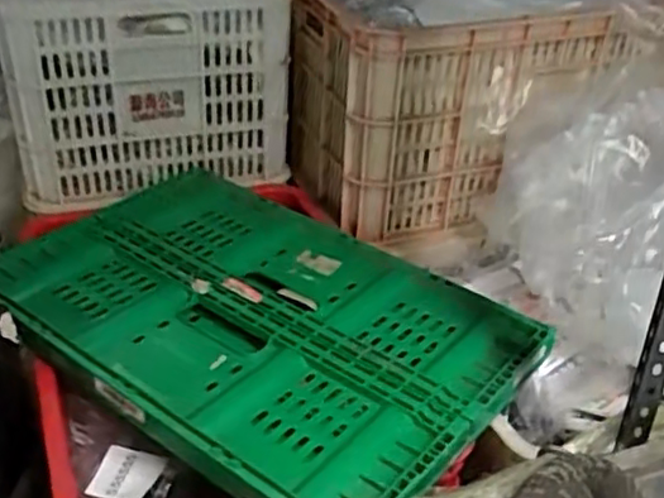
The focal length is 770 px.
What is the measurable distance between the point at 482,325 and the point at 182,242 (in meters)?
0.429

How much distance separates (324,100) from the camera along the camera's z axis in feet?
4.081

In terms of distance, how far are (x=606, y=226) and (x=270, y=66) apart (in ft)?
2.023

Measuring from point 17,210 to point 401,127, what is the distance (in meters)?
0.764

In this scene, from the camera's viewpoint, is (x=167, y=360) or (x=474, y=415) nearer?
(x=474, y=415)

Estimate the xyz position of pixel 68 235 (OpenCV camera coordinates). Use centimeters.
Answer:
(-37.0, -1.9, 108.2)

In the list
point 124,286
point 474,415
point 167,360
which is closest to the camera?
point 474,415

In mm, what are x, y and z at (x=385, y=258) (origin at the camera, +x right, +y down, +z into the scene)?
(74, 13, 1076)

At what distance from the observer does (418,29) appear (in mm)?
1127

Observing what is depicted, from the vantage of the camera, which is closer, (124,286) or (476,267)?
(124,286)

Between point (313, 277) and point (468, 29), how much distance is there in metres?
0.403

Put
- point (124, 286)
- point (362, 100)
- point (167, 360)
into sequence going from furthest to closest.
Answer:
point (362, 100) > point (124, 286) > point (167, 360)

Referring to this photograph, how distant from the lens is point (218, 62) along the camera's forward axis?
1253mm

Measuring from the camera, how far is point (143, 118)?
1227mm

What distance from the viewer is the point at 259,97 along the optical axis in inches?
51.41

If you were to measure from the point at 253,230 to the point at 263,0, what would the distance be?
382mm

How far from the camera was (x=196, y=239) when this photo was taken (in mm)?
1103

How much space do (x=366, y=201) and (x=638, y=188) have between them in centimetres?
38.9

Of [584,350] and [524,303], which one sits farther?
[524,303]

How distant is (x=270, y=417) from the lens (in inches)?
31.54

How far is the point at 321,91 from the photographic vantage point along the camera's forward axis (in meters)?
1.259

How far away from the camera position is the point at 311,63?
4.385 feet

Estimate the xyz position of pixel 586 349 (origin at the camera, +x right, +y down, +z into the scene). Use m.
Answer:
(0.314, 0.124, 0.960)
